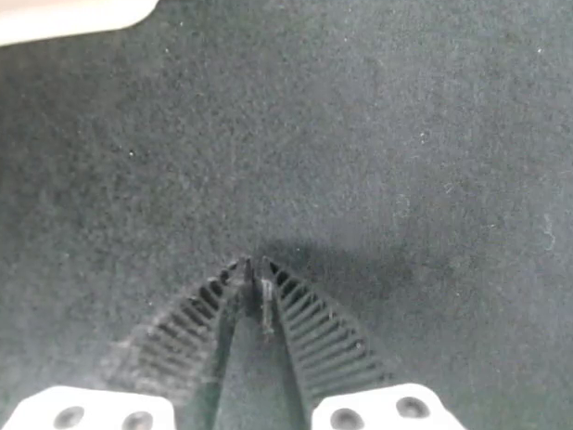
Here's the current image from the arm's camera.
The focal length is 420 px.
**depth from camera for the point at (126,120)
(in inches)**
5.0

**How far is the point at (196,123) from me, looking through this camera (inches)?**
5.1

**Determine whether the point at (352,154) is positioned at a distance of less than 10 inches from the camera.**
Yep.

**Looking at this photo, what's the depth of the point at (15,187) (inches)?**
4.9

